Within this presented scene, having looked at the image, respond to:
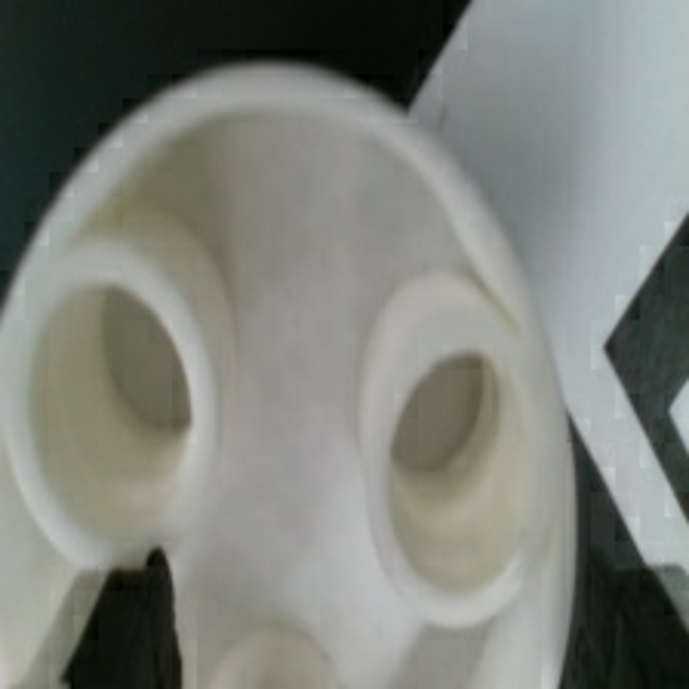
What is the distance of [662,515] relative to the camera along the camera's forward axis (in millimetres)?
120

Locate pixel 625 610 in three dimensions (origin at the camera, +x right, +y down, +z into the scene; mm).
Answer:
(40, 22, 71)

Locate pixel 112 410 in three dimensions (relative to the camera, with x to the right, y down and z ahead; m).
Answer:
(-0.046, 0.008, 0.095)

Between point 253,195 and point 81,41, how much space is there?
0.125 feet

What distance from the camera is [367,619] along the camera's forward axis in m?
0.12

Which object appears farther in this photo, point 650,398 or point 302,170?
point 650,398

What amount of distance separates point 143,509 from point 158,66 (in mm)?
49

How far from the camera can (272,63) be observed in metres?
0.10

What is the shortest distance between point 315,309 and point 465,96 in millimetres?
40

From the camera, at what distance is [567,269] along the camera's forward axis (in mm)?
109

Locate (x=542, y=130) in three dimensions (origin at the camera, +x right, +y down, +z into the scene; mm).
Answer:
(41, -25, 104)

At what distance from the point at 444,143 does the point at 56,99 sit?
79 millimetres

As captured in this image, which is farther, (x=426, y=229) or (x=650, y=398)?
(x=650, y=398)

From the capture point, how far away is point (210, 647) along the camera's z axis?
0.372 ft

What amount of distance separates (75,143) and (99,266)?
0.116 ft

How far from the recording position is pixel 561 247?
0.11 meters

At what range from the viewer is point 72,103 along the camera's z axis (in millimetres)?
98

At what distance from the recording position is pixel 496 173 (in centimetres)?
10.5

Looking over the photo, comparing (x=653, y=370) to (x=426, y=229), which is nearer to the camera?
(x=426, y=229)

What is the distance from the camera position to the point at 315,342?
0.10 meters

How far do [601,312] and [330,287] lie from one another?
0.204 ft
